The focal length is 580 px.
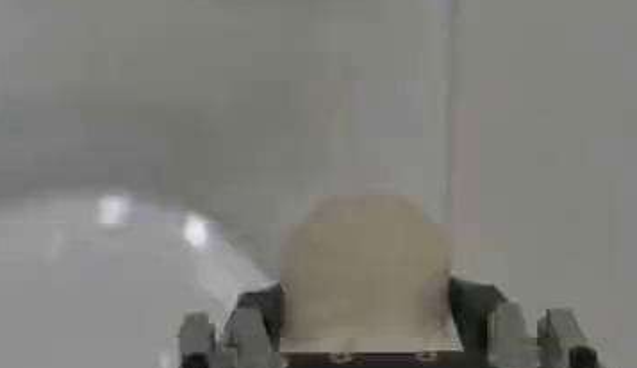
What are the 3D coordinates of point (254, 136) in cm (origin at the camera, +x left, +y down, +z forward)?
(5.0, -3.7, 45.8)

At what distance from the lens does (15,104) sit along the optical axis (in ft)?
1.260

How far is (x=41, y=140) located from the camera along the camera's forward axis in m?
0.390

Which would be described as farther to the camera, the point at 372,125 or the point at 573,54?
the point at 573,54

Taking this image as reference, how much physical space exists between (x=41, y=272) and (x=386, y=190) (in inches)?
10.84

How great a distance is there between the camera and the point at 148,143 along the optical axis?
42.2 cm

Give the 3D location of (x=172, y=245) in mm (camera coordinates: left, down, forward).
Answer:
(104, 43, 420)

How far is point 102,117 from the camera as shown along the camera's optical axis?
40.8 cm

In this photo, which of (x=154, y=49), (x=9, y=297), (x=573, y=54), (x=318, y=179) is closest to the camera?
(x=9, y=297)

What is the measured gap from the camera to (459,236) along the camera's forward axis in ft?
1.765

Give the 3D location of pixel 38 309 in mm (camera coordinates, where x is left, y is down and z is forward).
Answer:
(181, 81, 386)

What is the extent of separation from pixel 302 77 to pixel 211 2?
0.092 metres

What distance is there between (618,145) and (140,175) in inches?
20.48

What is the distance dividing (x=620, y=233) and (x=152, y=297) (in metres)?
0.509

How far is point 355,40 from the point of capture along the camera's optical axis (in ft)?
1.642

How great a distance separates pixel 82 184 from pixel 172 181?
0.060 metres

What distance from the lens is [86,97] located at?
0.403 metres

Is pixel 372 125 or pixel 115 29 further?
pixel 372 125

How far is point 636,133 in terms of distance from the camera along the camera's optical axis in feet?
2.162

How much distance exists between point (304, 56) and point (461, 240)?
22.2 cm

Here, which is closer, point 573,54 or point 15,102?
point 15,102

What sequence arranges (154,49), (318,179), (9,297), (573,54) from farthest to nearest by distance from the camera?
(573,54)
(318,179)
(154,49)
(9,297)

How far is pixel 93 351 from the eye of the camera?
0.401 m
